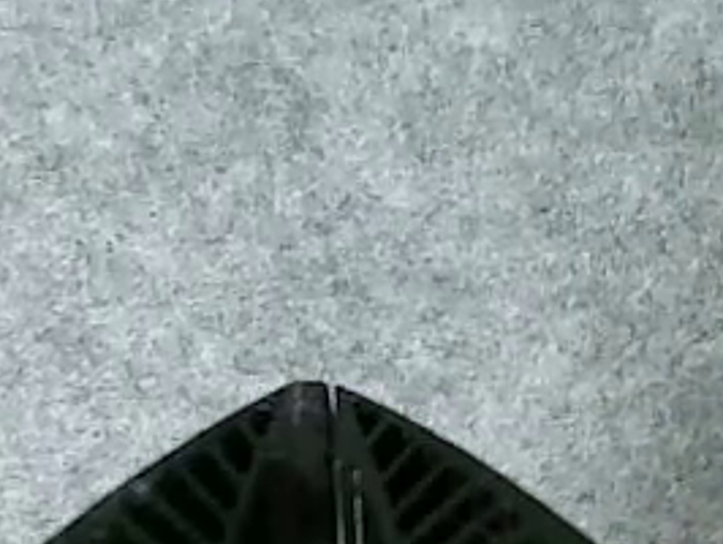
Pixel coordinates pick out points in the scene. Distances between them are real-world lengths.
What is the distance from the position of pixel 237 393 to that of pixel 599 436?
0.069m

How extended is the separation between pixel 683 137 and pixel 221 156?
0.081 meters

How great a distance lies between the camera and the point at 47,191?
0.722 feet

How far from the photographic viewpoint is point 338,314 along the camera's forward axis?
0.228m

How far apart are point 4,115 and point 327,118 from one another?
0.056 meters

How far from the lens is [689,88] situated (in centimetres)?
21.2

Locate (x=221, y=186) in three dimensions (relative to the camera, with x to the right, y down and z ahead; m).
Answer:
(-0.025, -0.015, 0.219)

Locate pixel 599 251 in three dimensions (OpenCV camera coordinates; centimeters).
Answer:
(4.3, -0.4, 22.3)

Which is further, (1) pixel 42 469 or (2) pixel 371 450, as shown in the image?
(1) pixel 42 469

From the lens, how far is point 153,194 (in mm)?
220

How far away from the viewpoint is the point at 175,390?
234 millimetres

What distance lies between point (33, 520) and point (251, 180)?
0.271ft

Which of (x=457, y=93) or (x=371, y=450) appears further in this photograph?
(x=457, y=93)

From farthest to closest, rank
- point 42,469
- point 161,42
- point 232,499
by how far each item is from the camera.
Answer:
point 42,469
point 161,42
point 232,499

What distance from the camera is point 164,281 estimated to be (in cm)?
22.6

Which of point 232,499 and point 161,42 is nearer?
point 232,499

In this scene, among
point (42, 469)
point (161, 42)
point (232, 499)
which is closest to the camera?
point (232, 499)

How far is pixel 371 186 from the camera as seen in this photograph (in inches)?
8.63

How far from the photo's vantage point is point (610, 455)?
238mm

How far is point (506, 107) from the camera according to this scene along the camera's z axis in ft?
0.700

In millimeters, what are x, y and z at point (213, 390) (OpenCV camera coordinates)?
(-28, 22, 234)

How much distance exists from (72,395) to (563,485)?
3.76 inches

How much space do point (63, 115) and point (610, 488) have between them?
12.4cm
